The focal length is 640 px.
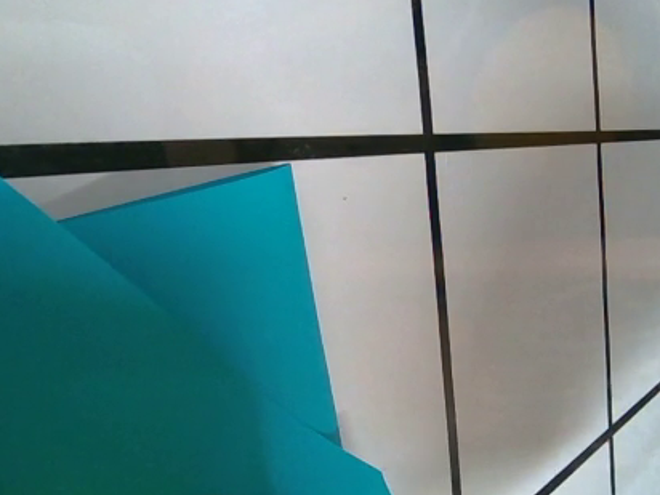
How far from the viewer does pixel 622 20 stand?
23.5 centimetres

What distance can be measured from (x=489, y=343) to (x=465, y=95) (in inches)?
2.38

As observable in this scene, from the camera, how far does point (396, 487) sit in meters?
0.131

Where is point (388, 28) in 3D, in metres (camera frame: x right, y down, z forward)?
(0.011, -0.044, 0.132)

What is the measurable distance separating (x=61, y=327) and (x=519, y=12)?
150mm

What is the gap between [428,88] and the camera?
0.469 feet

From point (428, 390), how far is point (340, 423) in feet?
0.099

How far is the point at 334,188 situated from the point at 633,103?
0.557 ft

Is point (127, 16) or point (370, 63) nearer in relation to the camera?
point (127, 16)

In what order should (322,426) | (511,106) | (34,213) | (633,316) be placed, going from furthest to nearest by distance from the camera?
(633,316), (511,106), (322,426), (34,213)

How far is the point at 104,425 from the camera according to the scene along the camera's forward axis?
0.076m

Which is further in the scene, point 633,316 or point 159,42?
point 633,316

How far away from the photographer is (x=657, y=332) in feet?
0.870

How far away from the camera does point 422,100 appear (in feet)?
0.462

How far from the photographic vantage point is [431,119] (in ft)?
0.472

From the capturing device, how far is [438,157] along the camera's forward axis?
0.477 feet

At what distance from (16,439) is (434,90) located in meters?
0.111

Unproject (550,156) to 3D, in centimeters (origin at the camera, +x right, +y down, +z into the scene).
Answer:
(6.2, -2.5, 19.0)

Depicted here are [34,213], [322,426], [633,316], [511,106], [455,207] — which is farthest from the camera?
[633,316]

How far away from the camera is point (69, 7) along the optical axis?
3.18 inches

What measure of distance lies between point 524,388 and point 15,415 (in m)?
0.141

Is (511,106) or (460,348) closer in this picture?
(460,348)

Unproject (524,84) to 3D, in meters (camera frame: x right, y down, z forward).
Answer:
(0.051, -0.043, 0.178)
